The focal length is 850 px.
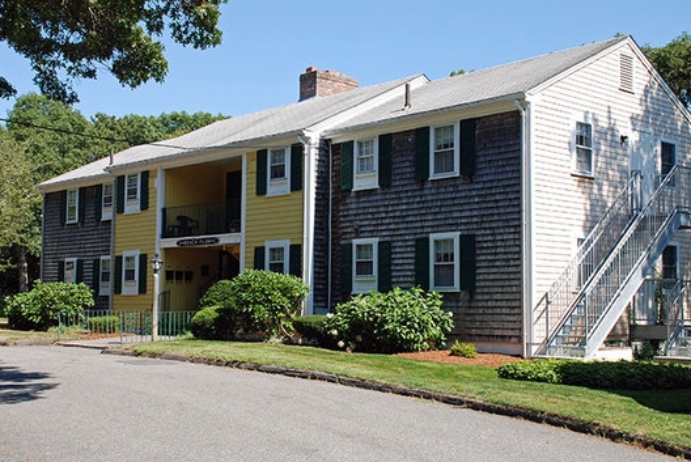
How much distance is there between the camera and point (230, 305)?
22151 millimetres

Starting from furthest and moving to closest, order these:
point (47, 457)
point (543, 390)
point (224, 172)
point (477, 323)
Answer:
1. point (224, 172)
2. point (477, 323)
3. point (543, 390)
4. point (47, 457)

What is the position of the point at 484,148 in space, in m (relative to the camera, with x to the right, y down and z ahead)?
(3.35, -1.98, 20.32)

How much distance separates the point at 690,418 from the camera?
34.0ft

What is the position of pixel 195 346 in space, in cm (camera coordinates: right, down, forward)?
(-351, 270, 1983)

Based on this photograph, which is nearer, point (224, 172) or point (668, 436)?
point (668, 436)

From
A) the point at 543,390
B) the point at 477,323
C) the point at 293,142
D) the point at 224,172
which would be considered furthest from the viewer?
the point at 224,172

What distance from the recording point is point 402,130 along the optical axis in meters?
22.1

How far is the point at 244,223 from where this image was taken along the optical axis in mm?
25661

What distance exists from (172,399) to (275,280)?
1002 cm

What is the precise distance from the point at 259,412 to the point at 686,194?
16650 mm

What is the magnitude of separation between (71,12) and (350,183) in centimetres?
1088

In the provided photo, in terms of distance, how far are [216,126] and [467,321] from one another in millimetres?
17300

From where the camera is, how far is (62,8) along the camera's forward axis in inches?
531

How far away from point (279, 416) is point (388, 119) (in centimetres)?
1264

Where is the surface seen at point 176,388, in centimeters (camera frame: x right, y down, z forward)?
(-270, 250, 1349)

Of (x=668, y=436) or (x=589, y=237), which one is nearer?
(x=668, y=436)

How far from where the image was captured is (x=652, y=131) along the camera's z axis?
23295 millimetres

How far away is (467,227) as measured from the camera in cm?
2044

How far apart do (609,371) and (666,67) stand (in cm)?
2431

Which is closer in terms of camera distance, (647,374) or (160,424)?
(160,424)

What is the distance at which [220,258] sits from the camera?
3116cm

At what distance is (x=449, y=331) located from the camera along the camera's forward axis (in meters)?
20.2
